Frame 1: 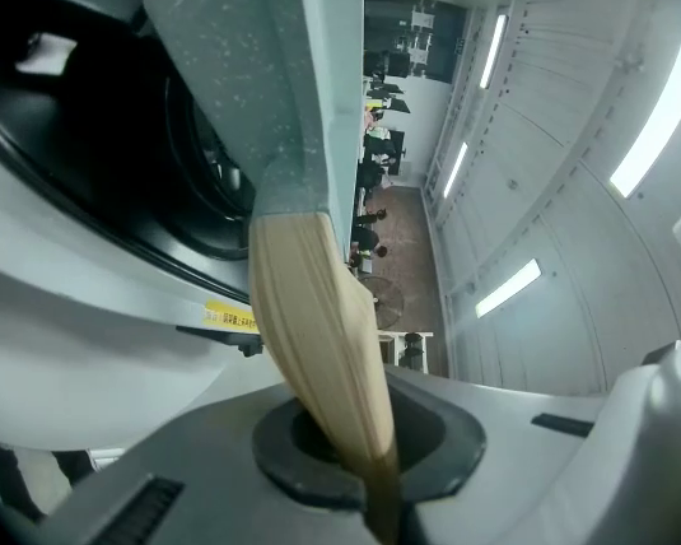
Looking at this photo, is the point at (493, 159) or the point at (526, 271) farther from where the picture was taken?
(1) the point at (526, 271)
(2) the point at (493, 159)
(2) the point at (493, 159)
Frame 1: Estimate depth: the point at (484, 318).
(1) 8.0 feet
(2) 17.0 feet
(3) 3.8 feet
(1) 8.0 feet
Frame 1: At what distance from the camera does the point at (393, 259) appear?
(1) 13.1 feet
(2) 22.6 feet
(1) 13.1 feet
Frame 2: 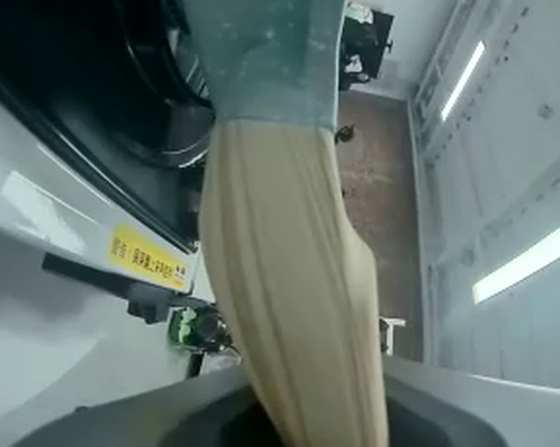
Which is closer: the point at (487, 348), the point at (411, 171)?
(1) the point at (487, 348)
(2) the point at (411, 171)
(1) the point at (487, 348)
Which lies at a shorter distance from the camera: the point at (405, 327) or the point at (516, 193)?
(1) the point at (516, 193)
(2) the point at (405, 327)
(1) the point at (516, 193)
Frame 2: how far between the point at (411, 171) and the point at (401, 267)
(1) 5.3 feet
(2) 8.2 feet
(1) 5.3 feet
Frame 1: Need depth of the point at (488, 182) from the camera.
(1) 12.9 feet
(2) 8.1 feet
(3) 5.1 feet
(2) 8.1 feet
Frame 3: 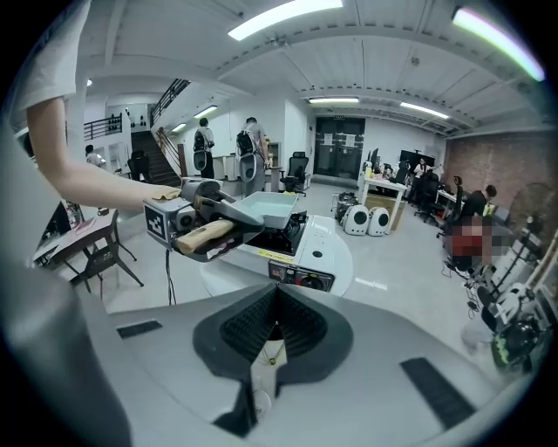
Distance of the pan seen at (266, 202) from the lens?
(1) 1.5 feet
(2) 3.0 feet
(1) 1.5 feet
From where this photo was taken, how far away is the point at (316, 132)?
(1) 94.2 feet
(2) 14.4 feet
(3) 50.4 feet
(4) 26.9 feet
(2) 14.4 feet
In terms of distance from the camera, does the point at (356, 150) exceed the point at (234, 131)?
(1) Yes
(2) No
(1) Yes
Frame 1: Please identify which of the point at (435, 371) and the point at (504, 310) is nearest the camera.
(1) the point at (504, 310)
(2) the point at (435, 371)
(1) the point at (504, 310)
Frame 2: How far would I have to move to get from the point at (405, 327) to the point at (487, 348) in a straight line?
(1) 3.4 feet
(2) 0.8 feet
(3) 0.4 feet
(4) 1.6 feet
(1) 3.4 feet
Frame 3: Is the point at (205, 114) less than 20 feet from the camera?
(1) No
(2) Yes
(2) Yes
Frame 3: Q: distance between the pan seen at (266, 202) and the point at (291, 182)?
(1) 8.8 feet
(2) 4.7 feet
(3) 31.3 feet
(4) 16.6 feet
(1) 8.8 feet
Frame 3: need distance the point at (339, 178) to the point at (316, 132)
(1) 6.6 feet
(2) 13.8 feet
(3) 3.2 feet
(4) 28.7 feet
(1) 6.6 feet
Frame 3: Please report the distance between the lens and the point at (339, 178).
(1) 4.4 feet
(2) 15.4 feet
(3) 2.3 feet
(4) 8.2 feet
(2) 15.4 feet
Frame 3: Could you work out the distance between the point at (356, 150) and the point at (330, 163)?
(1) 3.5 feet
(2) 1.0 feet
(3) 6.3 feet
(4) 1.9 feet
(1) 3.5 feet
